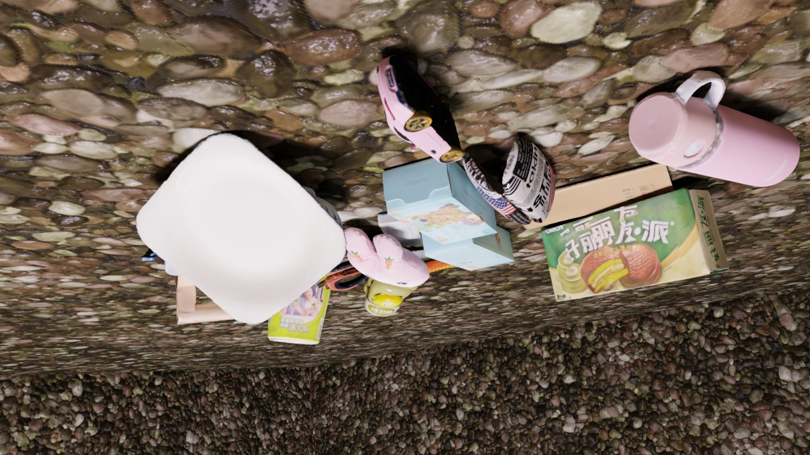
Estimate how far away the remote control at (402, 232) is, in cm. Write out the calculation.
Edges: (377, 218), (422, 244)
True span across the line of sight ≈ 7.2 cm
Span in the image = √((422 − 377)² + (244 − 218)²) = 52 px
Focal length ≈ 580 px
Depth = focal length × true span / span in the image = 580 × 7.2 / 52 = 80.3 cm
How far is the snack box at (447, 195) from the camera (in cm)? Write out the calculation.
Edges: (386, 206), (492, 207)
True span across the line of sight ≈ 12.0 cm
Span in the image = √((492 − 386)² + (207 − 206)²) = 106 px
Depth = focal length × true span / span in the image = 580 × 12.0 / 106 = 65.7 cm
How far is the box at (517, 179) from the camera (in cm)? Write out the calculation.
Edges: (464, 169), (553, 169)
True span across the line of sight ≈ 9.6 cm
Span in the image = 553 − 464 = 89 px
Depth = focal length × true span / span in the image = 580 × 9.6 / 89 = 62.6 cm
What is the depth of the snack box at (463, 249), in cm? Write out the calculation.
Edges: (424, 254), (511, 245)
True span across the line of sight ≈ 12.7 cm
Span in the image = √((511 − 424)² + (254 − 245)²) = 87 px
Depth = focal length × true span / span in the image = 580 × 12.7 / 87 = 84.7 cm
